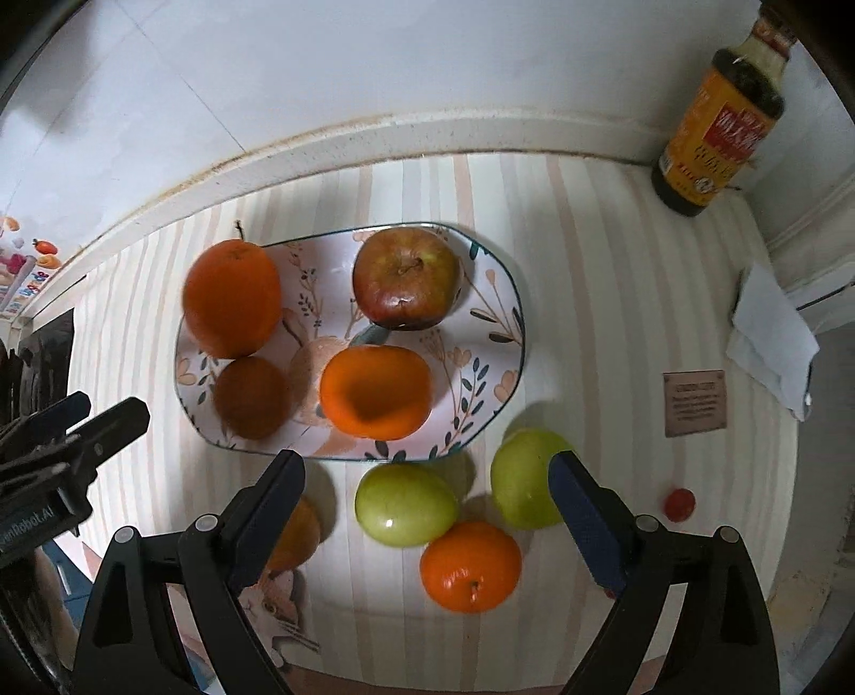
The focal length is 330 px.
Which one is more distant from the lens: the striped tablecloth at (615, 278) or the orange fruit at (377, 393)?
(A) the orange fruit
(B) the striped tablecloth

B

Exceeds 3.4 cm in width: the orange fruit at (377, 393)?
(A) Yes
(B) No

A

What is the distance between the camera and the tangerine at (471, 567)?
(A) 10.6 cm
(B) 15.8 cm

B

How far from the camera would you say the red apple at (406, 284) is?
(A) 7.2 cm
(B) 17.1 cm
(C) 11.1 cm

B

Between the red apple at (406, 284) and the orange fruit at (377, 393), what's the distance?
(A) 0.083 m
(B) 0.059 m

B

